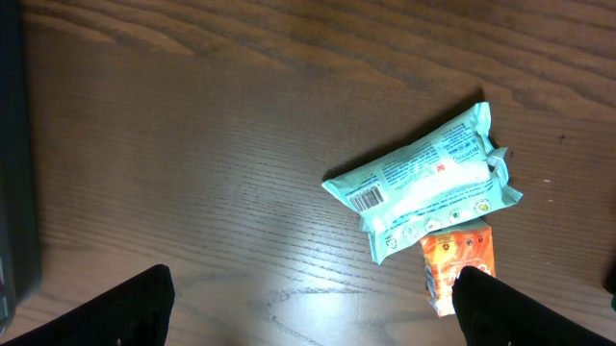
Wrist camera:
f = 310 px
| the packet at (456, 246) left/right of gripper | right |
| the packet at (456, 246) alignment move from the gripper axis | right 11.1 centimetres / down 8.1 centimetres |
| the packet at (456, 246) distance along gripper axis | 11.6 centimetres |
